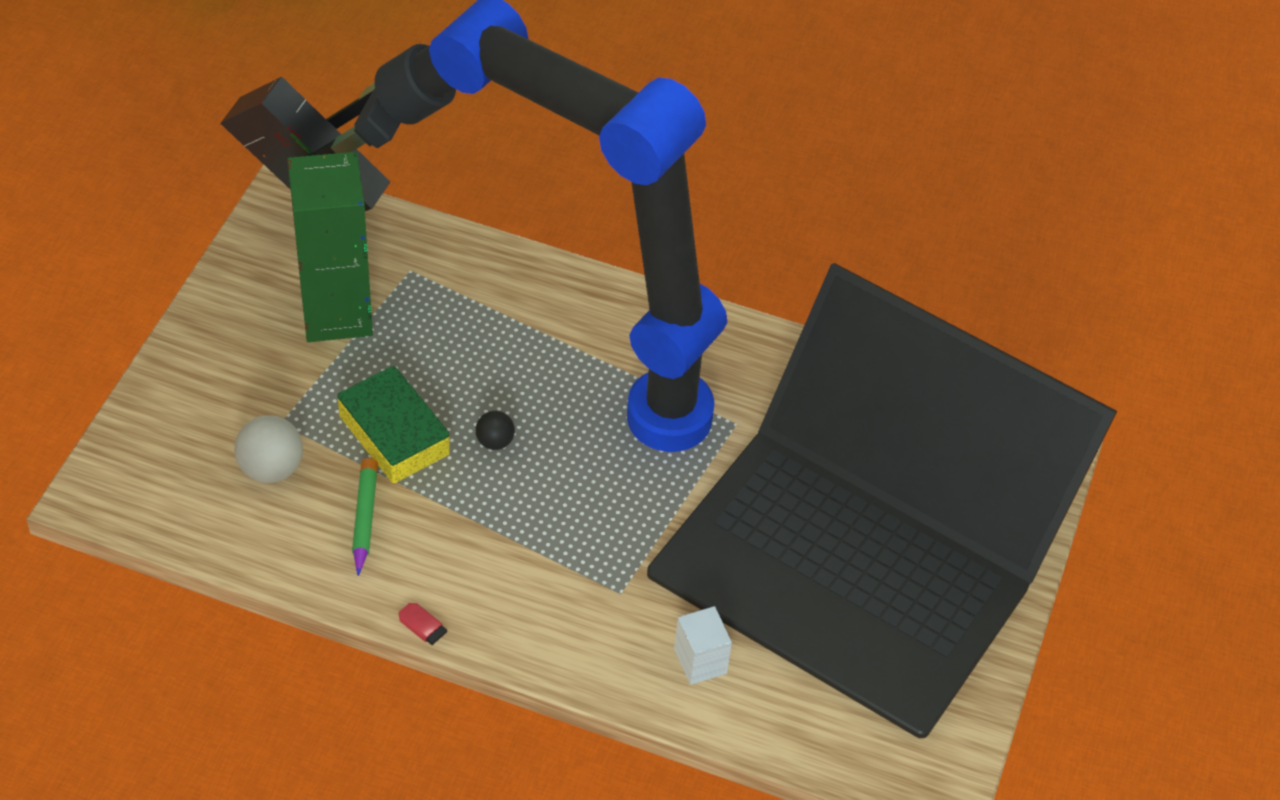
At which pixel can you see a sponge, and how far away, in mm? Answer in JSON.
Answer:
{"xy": [393, 424], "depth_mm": 2243}

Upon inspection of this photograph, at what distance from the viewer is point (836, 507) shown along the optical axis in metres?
2.238

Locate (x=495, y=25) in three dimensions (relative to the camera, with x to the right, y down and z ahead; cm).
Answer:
(-14.0, -36.2, 218.2)

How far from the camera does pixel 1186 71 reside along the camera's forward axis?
3.681 m

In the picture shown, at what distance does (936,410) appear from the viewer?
7.232 ft

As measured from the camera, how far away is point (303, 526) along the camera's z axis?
7.241 feet

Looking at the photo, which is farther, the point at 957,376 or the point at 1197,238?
the point at 1197,238

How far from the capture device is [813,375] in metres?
2.254

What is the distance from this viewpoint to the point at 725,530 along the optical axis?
7.267 ft

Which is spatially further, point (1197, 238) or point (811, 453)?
point (1197, 238)

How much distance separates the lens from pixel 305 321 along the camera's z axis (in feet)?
7.613

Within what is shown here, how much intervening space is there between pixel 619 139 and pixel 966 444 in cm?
47.7

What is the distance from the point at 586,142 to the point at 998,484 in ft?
4.827

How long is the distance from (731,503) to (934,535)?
0.202m

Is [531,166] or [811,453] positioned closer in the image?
[811,453]

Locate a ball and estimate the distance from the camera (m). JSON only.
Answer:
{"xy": [495, 430], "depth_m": 2.246}

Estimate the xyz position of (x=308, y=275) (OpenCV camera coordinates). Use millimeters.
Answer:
(-332, -125, 2266)

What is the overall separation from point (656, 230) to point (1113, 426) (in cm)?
133.7

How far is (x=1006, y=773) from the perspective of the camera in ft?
9.399
